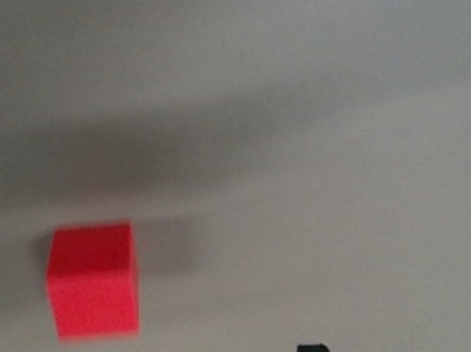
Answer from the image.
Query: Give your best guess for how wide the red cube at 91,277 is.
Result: I'd put it at 1.4 inches.
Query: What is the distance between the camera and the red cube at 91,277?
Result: 9.3 inches, roughly.
